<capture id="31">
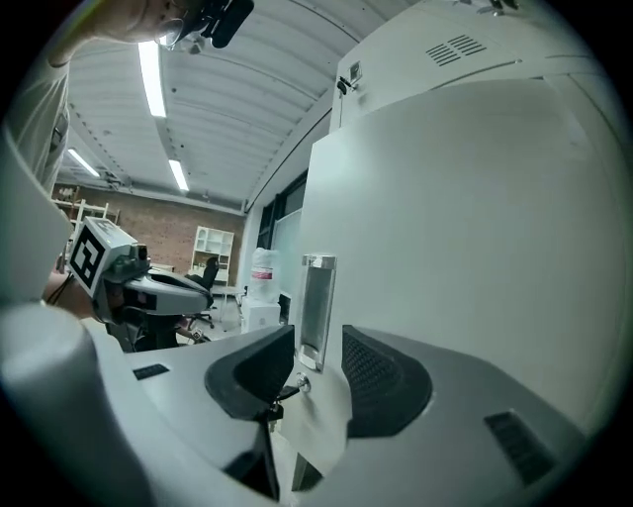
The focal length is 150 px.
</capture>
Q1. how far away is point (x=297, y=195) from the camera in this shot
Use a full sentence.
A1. Point (x=297, y=195) is at a depth of 2.35 m.

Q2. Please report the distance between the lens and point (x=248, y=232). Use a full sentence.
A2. The range from the camera to point (x=248, y=232) is 3.51 m.

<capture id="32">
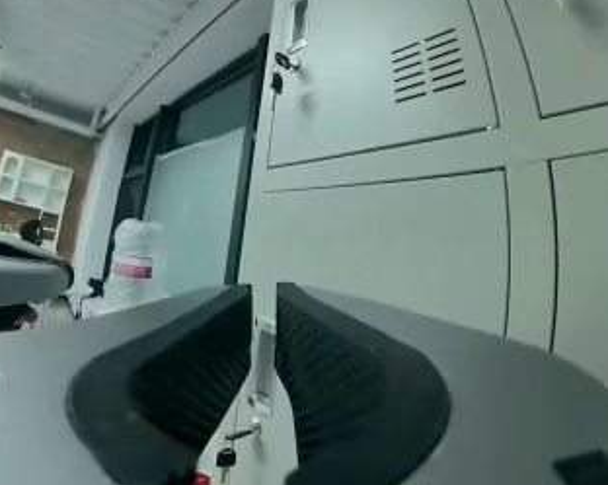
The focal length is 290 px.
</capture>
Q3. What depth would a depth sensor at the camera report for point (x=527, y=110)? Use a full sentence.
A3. Point (x=527, y=110) is at a depth of 0.18 m.

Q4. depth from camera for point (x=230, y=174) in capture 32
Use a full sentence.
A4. The range from the camera to point (x=230, y=174) in capture 32 is 1.77 m.

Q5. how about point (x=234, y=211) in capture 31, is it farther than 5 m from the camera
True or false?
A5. false

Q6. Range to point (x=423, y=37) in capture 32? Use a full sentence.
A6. In camera coordinates, point (x=423, y=37) in capture 32 has a depth of 0.23 m.

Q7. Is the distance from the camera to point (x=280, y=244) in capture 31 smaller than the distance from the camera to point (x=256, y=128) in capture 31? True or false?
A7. false

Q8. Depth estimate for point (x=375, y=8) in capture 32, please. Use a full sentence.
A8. The camera sees point (x=375, y=8) in capture 32 at a depth of 0.26 m.

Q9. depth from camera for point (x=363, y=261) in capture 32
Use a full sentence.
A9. The camera is separated from point (x=363, y=261) in capture 32 by 0.27 m.

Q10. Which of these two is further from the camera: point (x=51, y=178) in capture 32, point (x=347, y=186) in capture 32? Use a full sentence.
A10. Comparing how far point (x=51, y=178) in capture 32 and point (x=347, y=186) in capture 32 are from the camera, the farther is point (x=51, y=178) in capture 32.

